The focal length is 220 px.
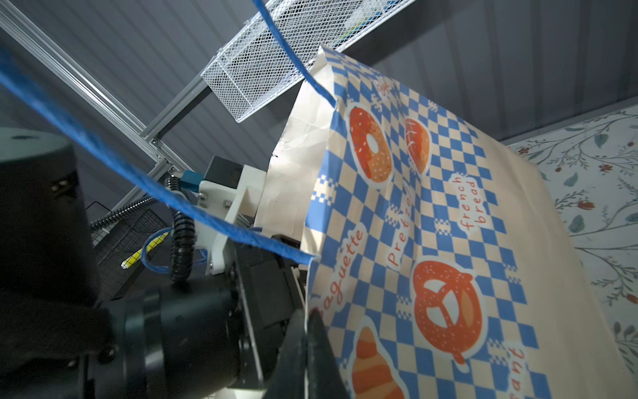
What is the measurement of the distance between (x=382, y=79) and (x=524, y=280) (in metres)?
0.166

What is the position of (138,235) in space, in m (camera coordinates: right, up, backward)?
(-0.482, -0.111, -0.639)

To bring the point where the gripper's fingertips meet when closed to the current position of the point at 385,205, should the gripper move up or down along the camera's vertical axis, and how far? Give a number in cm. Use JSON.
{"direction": "up", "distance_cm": 4.4}

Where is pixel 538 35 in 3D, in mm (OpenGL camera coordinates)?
(393, 251, -378)

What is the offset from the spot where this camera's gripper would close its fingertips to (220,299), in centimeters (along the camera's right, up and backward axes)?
(-4.6, -0.2, -2.6)

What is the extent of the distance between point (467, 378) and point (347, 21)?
427 mm

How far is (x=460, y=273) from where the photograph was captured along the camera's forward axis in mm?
143

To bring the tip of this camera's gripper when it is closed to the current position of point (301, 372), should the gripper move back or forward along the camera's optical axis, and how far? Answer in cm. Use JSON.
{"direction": "back", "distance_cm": 3.3}

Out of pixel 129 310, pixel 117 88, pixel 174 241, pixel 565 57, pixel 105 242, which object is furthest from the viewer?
pixel 117 88

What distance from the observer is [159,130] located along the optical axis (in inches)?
26.43

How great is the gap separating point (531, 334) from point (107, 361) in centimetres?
22.0

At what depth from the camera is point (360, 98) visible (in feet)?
0.463

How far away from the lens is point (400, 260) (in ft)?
0.435

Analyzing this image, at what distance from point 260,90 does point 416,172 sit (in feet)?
1.114

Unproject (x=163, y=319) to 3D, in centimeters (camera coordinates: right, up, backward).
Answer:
(-6.8, -5.6, -10.6)

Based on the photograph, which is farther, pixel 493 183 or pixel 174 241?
pixel 493 183

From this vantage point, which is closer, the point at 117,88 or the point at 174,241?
the point at 174,241

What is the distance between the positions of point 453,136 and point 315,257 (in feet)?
0.602

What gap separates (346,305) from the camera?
10.3 cm

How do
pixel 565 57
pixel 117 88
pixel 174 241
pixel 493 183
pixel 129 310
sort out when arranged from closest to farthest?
pixel 129 310 → pixel 174 241 → pixel 493 183 → pixel 565 57 → pixel 117 88

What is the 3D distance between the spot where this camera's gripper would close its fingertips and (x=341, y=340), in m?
0.019

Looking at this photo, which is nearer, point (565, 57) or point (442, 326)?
point (442, 326)

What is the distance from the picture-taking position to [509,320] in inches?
5.28

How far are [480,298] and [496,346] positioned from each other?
23 mm

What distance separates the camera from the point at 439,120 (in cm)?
20.6

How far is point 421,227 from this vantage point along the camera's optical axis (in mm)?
156

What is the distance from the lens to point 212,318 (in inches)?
4.45
